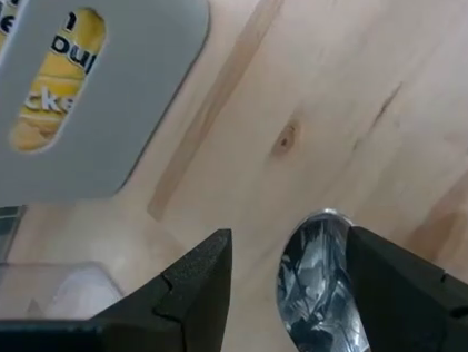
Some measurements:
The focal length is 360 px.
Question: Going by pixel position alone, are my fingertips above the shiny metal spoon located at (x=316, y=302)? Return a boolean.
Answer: True.

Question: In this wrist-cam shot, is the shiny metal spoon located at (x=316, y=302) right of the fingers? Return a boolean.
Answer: True

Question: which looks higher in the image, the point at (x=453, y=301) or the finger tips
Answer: In the image, the finger tips appear higher than the point at (x=453, y=301).

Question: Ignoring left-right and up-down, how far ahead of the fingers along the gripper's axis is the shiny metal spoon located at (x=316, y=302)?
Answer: Roughly 1.3 cm ahead of the tips.

